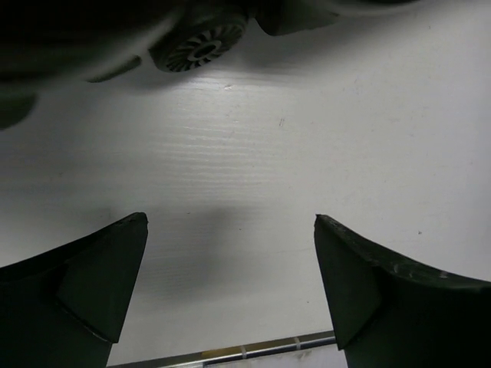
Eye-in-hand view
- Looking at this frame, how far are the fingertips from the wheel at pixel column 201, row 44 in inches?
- 3 in
